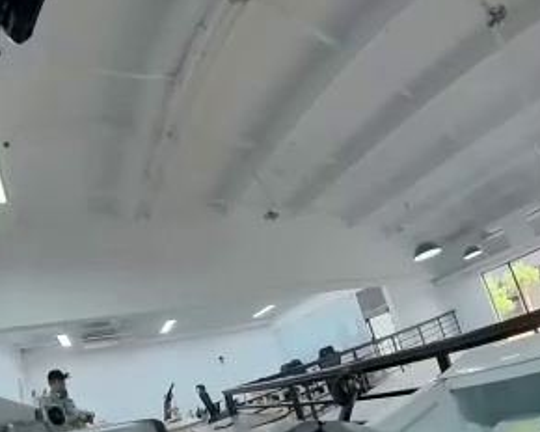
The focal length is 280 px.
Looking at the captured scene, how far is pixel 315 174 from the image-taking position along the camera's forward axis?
469.4 centimetres

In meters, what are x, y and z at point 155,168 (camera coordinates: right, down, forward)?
(-1.266, -0.550, 3.188)

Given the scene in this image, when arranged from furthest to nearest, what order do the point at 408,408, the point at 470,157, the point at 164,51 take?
1. the point at 470,157
2. the point at 164,51
3. the point at 408,408

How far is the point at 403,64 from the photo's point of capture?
306.5 centimetres

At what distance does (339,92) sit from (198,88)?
1683 mm

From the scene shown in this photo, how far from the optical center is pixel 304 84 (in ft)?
10.173

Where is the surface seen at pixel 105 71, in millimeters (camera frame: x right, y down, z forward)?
(-1410, -1267, 2299)

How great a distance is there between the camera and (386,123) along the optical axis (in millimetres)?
3818

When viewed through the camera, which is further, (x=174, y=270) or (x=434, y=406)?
(x=174, y=270)

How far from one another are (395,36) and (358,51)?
0.595 meters

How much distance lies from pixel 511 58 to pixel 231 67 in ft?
11.535

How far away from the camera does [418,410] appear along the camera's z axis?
456mm

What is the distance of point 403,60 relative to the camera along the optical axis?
301.8cm

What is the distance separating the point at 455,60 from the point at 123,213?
185.17 inches

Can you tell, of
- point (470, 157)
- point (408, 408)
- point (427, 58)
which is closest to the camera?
point (408, 408)

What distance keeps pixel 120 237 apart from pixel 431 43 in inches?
178.31

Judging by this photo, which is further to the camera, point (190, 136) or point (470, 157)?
point (470, 157)

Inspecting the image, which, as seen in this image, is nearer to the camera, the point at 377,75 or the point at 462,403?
the point at 462,403

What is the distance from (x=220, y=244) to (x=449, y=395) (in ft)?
13.260

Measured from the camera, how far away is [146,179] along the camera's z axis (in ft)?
11.280

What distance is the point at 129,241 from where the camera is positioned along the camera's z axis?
12.508 ft

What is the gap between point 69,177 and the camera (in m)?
3.129

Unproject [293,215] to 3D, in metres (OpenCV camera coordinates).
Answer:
(0.420, -0.025, 5.236)
